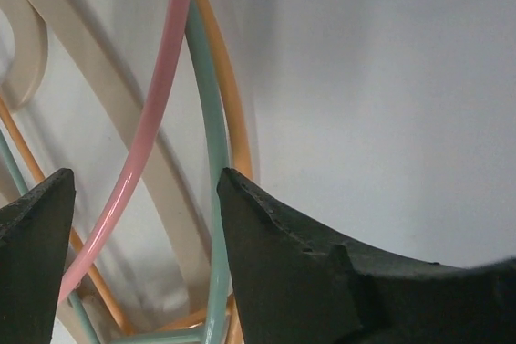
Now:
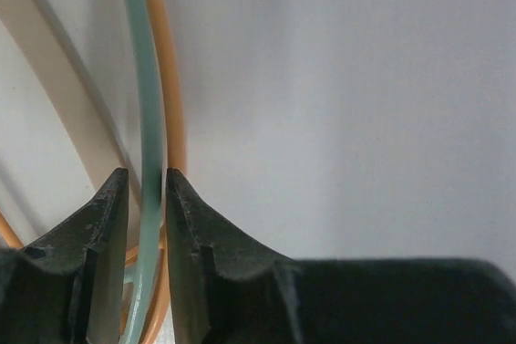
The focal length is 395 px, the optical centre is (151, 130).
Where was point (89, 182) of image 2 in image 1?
[167, 228]
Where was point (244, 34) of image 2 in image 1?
[316, 103]
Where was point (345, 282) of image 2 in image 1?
on the gripper
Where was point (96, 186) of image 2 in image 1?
[173, 233]
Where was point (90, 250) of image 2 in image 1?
on the gripper
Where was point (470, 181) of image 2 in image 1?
out of view
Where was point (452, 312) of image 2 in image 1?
on the gripper
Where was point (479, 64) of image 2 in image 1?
out of view
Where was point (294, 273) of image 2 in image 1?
on the gripper
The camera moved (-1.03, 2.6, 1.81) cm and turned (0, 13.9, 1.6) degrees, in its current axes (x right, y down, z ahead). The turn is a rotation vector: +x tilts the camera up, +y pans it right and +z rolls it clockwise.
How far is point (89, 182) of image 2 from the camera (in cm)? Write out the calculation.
Same point in image 1: (167, 228)
Lens distortion: small
With the camera's turn undone = (167, 228) rotated by (0, -13.9, -1.6) degrees = (73, 231)
Parallax in y = 231 - 182 = 49 px
Pixels from centre = 231 - 130 = 101 px
Depth = (focal length · move down - pixels from centre · move ahead) / parallax = (395 · 2.6 - 101 · 1.81) / 49 = (1027 - 182.81) / 49 = 844.19 / 49 = 17.2 cm
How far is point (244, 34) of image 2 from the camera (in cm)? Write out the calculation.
Same point in image 1: (316, 103)
Lens distortion: small
With the camera's turn undone = (316, 103) rotated by (0, -13.9, -1.6) degrees = (211, 102)
Parallax in y = 102 - 34 = 68 px
Pixels from centre = 102 - 130 = -28 px
Depth = (focal length · move down - pixels from centre · move ahead) / parallax = (395 · 2.6 - (-28) · 1.81) / 68 = (1027 - (-50.68)) / 68 = 1077.68 / 68 = 15.8 cm
